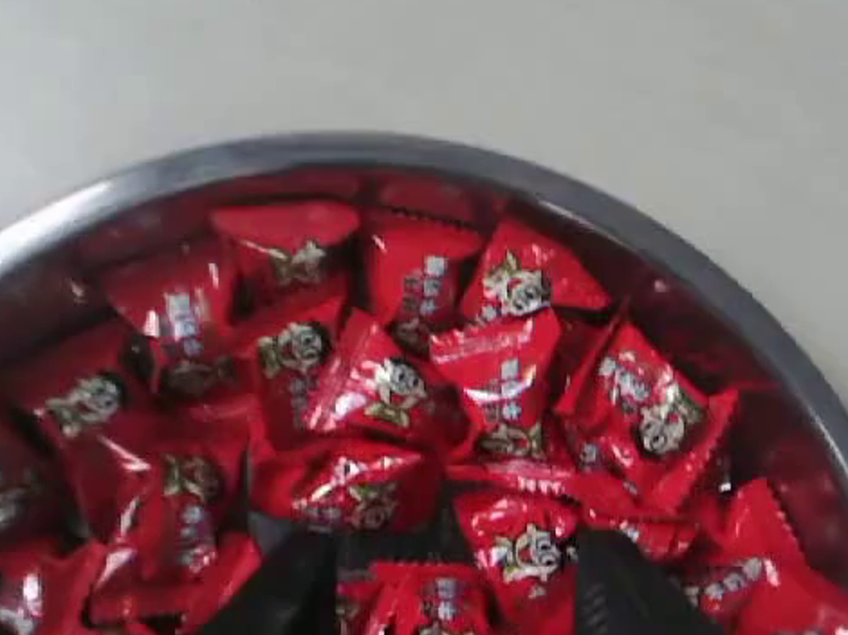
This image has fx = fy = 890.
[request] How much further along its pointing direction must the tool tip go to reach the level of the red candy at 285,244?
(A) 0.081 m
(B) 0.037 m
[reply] A
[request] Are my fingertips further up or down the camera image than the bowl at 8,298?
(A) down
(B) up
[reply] A
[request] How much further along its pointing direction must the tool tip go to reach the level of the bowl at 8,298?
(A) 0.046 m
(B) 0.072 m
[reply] B
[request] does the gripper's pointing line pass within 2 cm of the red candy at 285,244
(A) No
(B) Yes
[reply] A
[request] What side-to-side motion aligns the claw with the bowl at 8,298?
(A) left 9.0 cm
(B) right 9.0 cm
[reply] A
